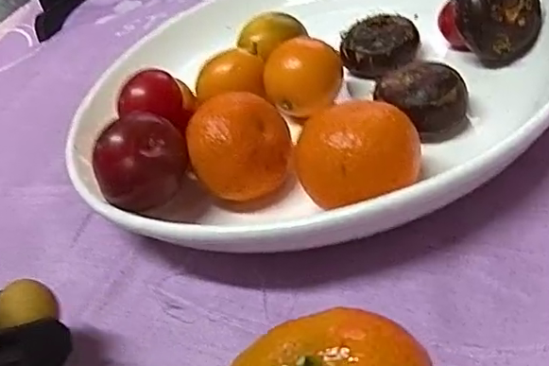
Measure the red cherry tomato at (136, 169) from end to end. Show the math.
Actual size ~ 3.8 cm
Opposite edges: (122, 208), (156, 115)
Size in pixels = sqrt((156 - 122)**2 + (208 - 115)**2) = 99 px
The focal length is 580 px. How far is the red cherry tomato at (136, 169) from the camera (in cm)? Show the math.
Distance = focal length * actual size / size in pixels = 580 * 3.8 / 99 = 22.3 cm
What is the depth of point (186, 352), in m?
0.20
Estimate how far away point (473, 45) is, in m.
0.27
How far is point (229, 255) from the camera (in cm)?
23.1
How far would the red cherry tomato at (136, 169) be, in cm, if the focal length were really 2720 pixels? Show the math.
Distance = focal length * actual size / size in pixels = 2720 * 3.8 / 99 = 104.4 cm
